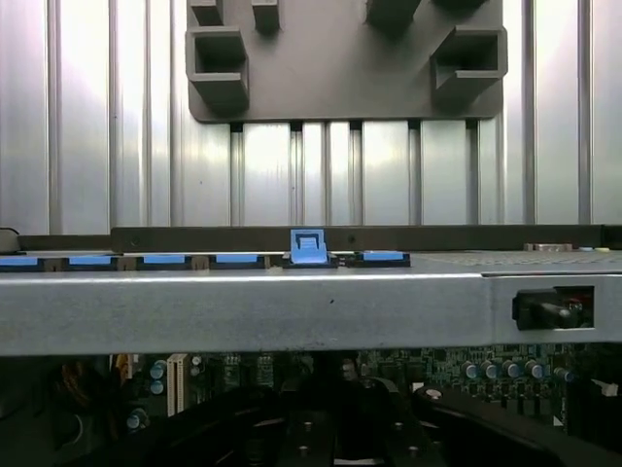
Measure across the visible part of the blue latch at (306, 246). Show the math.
Actual size ≈ 1.1 cm
Edges: (291, 246), (326, 246)
Size in the image = 326 − 291 = 35 px
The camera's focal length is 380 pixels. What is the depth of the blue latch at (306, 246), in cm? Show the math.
Depth = focal length × actual size ÷ size in the image = 380 × 1.1 ÷ 35 = 11.9 cm
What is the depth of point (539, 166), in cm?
26.1
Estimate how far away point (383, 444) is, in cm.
7.9
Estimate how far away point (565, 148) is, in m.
0.261
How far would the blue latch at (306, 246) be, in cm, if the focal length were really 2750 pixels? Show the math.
Depth = focal length × actual size ÷ size in the image = 2750 × 1.1 ÷ 35 = 86.4 cm
